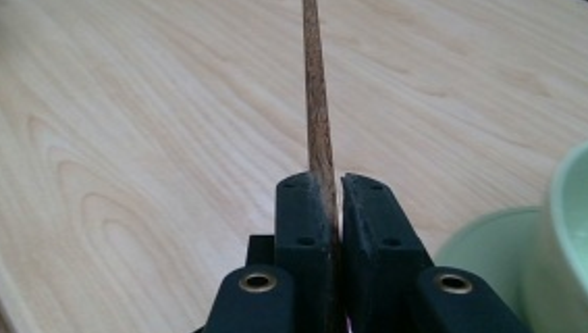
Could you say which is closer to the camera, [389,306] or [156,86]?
[389,306]

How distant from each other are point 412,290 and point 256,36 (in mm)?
302

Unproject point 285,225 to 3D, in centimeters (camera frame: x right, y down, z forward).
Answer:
(-0.2, 1.1, 8.3)

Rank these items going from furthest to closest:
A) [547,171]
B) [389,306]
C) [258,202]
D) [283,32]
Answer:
1. [283,32]
2. [547,171]
3. [258,202]
4. [389,306]

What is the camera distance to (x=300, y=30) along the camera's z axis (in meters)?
0.357

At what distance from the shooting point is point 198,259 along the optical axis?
20.7 cm

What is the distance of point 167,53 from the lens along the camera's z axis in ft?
1.062

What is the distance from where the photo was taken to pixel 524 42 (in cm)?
37.0

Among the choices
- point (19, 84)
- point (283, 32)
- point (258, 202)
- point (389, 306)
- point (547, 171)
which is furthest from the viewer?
point (283, 32)

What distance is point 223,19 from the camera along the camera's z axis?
361 millimetres

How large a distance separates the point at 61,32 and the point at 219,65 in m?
0.123

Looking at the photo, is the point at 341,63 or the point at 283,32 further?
the point at 283,32

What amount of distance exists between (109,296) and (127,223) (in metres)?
0.039

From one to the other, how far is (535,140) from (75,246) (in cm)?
27.0

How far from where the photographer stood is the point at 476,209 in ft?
0.788

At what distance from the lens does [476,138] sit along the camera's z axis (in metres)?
0.282

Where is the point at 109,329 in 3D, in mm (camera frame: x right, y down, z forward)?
(-76, 67, 180)

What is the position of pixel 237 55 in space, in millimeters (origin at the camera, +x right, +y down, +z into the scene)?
(-40, -79, 327)

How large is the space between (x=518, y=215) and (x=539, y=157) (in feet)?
0.196

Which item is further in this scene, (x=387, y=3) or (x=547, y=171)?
(x=387, y=3)

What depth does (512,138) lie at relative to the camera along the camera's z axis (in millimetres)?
284

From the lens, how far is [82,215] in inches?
8.66

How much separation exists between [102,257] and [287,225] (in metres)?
0.152
